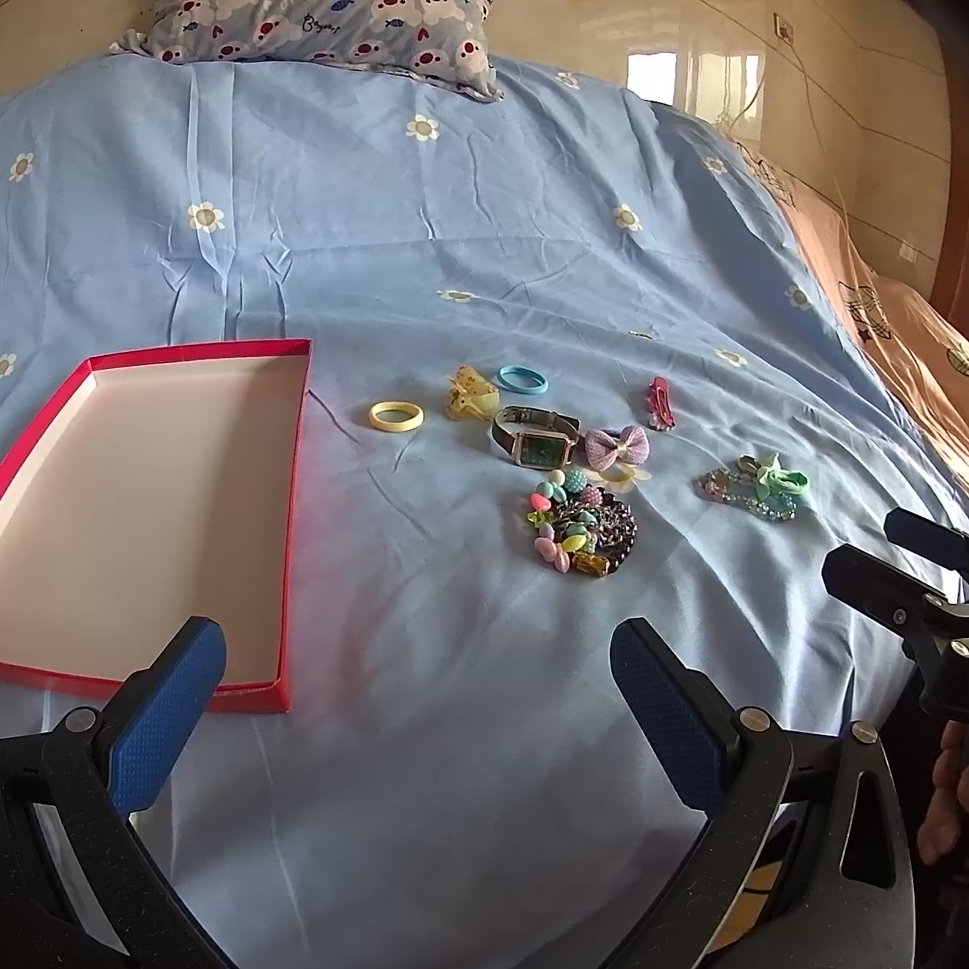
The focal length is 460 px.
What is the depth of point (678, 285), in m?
0.555
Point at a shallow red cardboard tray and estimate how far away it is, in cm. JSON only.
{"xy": [139, 506], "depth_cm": 23.9}
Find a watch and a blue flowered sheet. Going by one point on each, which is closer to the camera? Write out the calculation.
Watch: at (545, 449), depth ≈ 27.8 cm
Blue flowered sheet: at (458, 795), depth ≈ 13.3 cm
Depths: 13.3 < 27.8
Closer: blue flowered sheet
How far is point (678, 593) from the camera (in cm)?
19.1
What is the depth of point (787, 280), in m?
0.503
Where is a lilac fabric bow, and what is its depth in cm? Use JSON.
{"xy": [603, 446], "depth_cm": 28.4}
